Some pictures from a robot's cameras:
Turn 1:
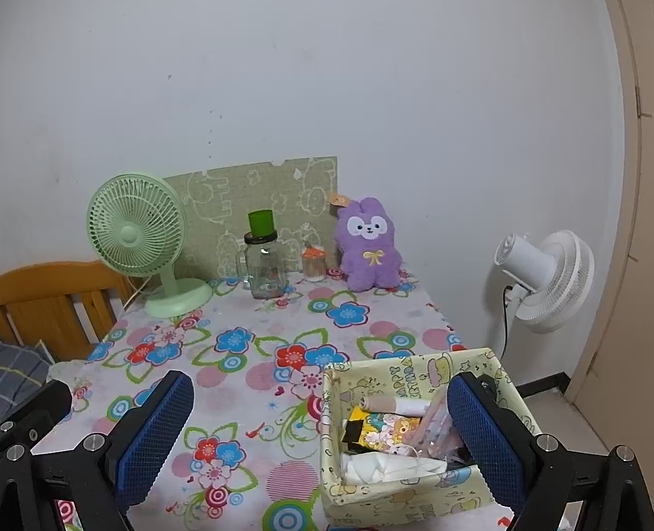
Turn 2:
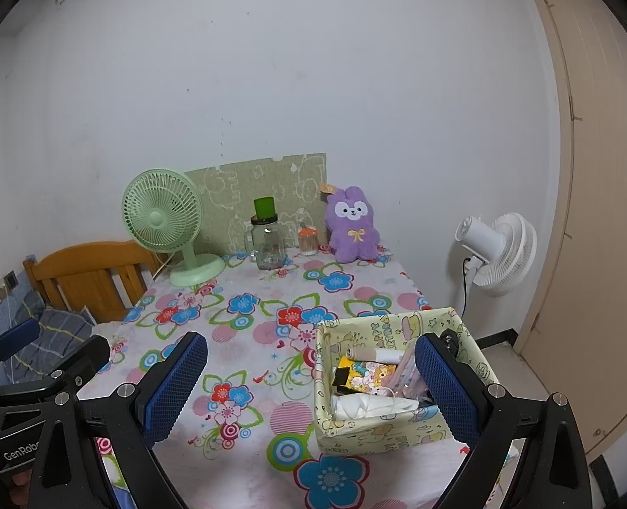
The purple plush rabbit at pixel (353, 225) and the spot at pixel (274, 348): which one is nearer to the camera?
The closer one is the spot at pixel (274, 348).
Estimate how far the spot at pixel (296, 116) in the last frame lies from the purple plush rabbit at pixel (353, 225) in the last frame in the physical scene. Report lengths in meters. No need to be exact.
About 0.35 m.
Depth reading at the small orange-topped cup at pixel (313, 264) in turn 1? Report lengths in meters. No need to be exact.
Maybe 0.73 m.
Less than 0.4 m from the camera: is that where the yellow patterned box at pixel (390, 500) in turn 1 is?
yes
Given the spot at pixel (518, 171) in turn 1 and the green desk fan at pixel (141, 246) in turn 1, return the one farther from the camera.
The spot at pixel (518, 171) in turn 1, by depth.
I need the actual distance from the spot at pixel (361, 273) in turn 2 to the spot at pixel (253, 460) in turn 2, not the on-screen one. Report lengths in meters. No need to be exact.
About 0.49 m.
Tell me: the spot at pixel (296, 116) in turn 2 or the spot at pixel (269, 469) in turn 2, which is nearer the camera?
The spot at pixel (269, 469) in turn 2 is in front.
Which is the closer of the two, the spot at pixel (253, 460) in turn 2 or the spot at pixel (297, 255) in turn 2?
I'd say the spot at pixel (253, 460) in turn 2.
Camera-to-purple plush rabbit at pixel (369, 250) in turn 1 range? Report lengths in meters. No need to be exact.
Looks like 0.69 m.
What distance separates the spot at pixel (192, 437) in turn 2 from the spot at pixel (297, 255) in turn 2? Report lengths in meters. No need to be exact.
Close to 0.57 m.
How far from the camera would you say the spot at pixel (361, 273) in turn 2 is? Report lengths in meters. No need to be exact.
It's 0.64 m away.
